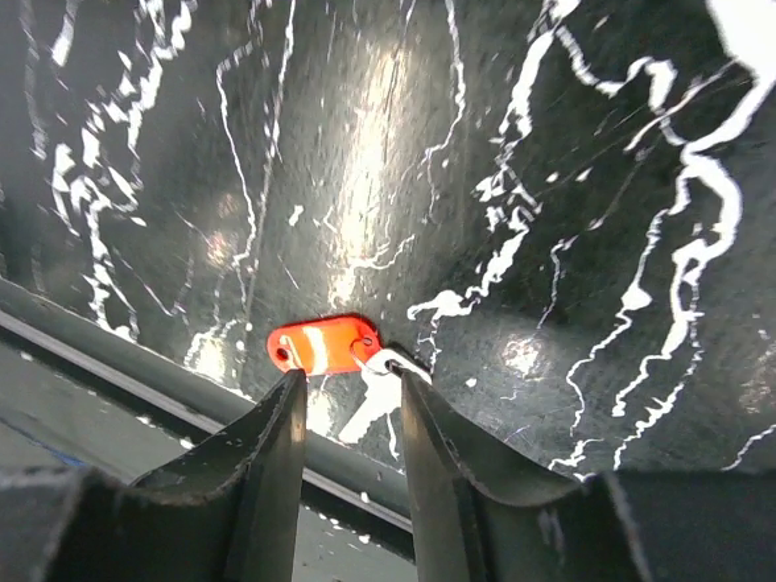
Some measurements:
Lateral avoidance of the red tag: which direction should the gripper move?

right

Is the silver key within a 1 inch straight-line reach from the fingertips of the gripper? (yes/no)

no

